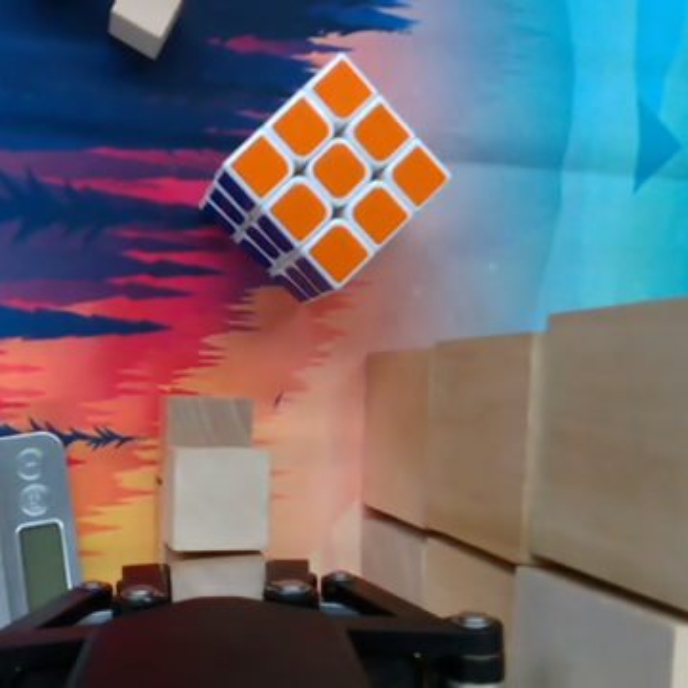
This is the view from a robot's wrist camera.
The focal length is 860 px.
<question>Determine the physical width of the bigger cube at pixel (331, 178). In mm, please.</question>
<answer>It's about 71 millimetres across.</answer>
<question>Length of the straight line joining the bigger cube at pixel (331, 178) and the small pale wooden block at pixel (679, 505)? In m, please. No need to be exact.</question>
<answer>Looks like 0.15 metres.</answer>
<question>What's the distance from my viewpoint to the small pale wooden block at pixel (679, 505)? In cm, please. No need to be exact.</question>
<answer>Estimated at 17 centimetres.</answer>
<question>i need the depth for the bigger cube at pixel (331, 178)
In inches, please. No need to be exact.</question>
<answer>Estimated at 11 inches.</answer>
